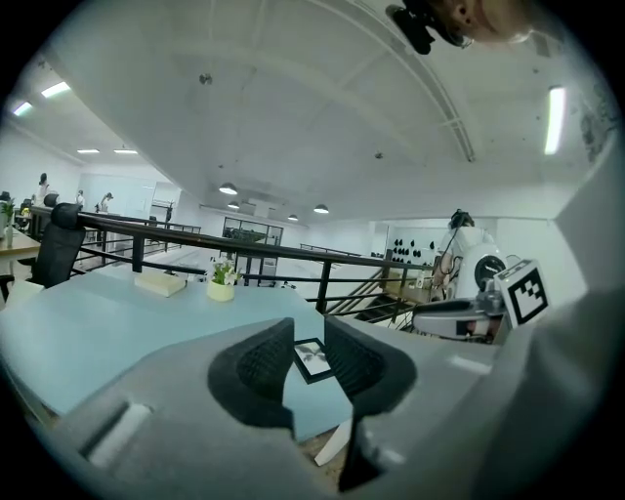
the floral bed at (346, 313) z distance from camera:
not visible
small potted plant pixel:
(221, 283)
